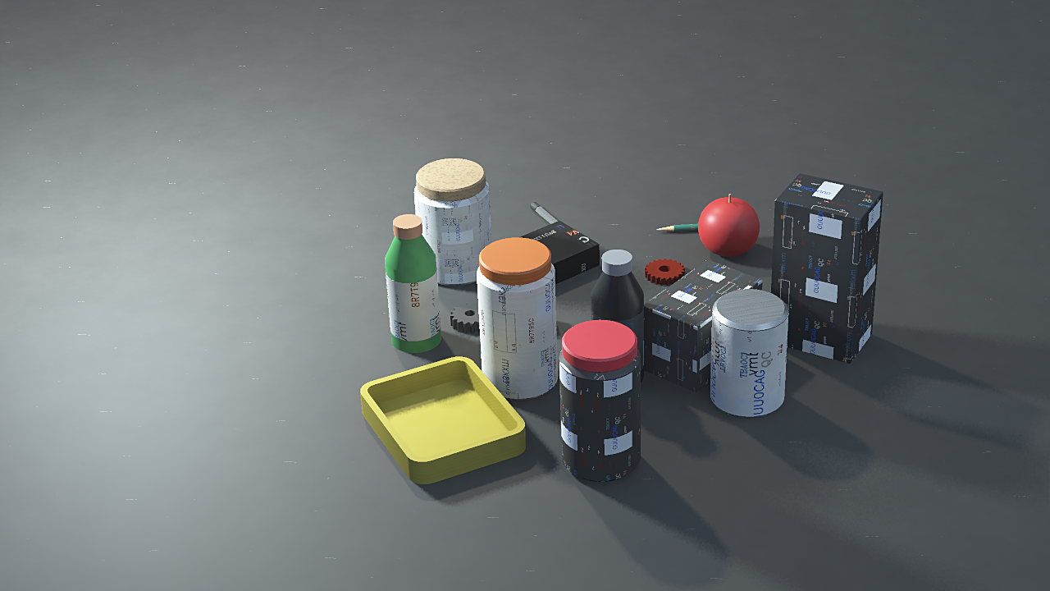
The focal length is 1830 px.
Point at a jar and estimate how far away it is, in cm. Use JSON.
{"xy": [600, 400], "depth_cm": 168.0}
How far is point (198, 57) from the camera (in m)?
2.604
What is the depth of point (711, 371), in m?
1.822
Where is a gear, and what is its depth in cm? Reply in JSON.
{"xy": [664, 272], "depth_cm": 204.3}
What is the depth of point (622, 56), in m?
2.560
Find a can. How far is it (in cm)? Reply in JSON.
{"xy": [748, 353], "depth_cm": 177.1}
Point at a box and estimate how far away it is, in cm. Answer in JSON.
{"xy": [688, 323], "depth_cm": 182.1}
